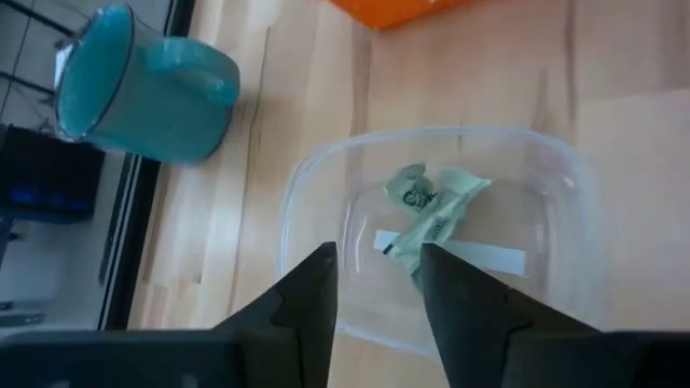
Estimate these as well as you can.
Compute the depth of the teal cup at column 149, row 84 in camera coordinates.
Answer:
~244 millimeters
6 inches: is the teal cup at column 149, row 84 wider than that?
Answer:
No
